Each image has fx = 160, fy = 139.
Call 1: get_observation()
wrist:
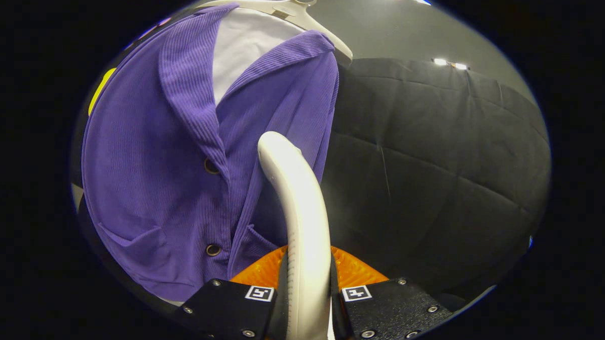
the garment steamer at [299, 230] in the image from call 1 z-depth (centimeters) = 10.8
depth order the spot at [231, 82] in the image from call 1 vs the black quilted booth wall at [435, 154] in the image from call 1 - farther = black quilted booth wall at [435, 154] in the image from call 1
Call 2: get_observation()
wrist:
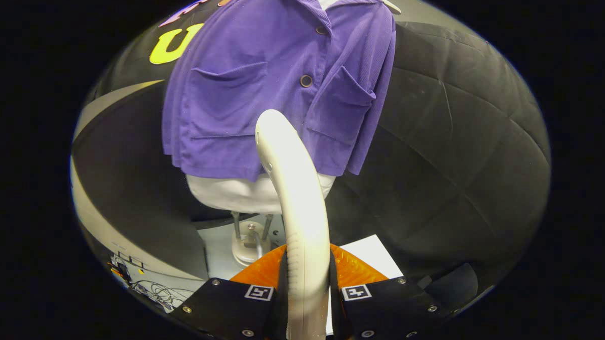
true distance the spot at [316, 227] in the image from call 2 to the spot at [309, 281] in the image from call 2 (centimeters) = 4.4
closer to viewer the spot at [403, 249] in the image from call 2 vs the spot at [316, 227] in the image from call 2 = spot at [316, 227] in the image from call 2
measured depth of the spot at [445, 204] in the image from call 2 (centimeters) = 36.3
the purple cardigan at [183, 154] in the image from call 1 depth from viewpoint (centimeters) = 13.4
